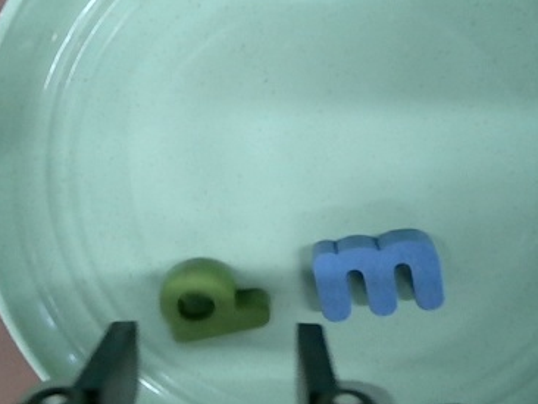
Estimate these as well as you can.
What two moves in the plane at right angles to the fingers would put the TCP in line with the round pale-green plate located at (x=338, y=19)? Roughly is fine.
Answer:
Right 3 centimetres, up 10 centimetres
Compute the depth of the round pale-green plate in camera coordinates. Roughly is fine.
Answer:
~15 centimetres
